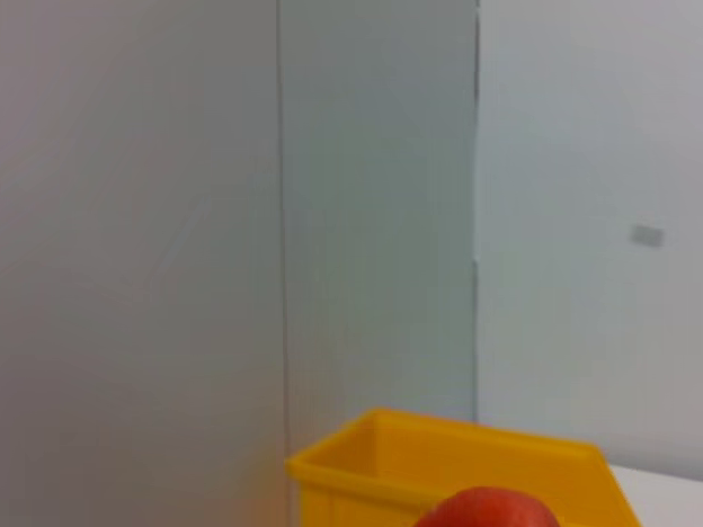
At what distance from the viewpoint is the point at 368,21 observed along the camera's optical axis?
526 millimetres

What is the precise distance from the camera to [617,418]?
677mm

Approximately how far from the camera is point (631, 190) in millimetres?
639

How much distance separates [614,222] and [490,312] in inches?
5.87

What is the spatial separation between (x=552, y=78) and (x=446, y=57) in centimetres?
10.3

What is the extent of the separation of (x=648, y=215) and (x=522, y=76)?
0.17 m

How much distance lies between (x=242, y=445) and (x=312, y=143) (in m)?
0.21

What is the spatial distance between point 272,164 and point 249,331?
10.9 centimetres

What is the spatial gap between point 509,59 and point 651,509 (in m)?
0.43

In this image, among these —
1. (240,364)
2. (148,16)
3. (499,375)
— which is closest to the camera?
(148,16)

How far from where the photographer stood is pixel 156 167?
0.37m

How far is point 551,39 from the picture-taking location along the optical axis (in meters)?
0.65

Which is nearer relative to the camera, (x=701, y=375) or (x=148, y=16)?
(x=148, y=16)

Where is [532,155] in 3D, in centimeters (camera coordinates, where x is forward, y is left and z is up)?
(66.8, -17.4, 10.4)

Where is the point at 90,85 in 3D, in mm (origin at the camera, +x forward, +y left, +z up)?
(331, 125, 86)

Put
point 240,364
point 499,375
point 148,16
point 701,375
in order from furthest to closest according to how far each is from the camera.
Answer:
point 499,375 → point 701,375 → point 240,364 → point 148,16

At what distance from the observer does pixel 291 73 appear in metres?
0.45

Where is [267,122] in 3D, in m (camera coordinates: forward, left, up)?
(0.438, 0.054, 0.090)

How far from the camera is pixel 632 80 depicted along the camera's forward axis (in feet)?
2.05

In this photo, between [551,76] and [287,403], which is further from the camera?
[551,76]

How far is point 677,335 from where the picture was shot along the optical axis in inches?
25.32

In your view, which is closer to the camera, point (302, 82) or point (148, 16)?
point (148, 16)

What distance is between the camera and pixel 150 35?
1.174 feet
